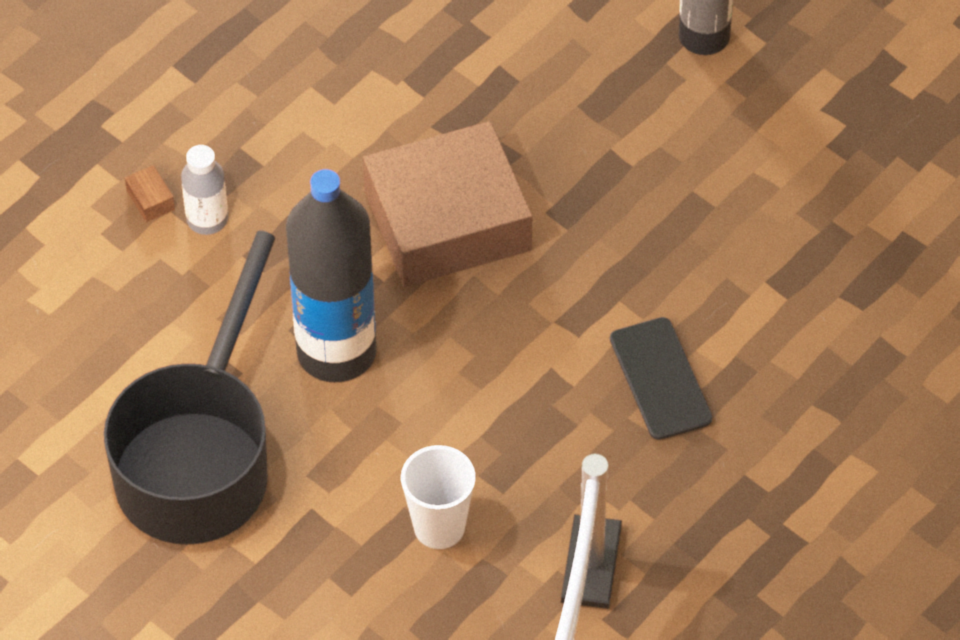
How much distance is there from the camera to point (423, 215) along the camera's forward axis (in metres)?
4.134

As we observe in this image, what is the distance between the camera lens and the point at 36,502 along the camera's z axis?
400.8 cm

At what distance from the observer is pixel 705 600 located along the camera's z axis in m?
3.936

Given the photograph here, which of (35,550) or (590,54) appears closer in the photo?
(35,550)

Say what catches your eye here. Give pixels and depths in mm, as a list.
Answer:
- cup (438,494): 3982 mm

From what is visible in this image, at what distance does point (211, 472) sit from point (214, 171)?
1.131ft

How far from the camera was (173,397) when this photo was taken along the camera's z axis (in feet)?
13.238

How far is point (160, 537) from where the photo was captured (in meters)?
3.975

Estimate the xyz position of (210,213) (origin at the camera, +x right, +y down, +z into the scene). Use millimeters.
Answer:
(-299, -118, 4171)

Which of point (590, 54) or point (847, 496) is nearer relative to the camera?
point (847, 496)

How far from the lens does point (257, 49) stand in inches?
171.28

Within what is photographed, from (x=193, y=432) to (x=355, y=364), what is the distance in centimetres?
19.0

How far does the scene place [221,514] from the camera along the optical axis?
3.943 metres

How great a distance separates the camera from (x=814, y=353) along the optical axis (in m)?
4.109

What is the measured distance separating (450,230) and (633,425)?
29.7cm

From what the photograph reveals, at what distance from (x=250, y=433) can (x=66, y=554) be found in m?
0.238

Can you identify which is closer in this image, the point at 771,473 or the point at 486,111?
the point at 771,473

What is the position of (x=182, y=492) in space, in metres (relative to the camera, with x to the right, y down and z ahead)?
(-0.317, 0.184, 4.009)
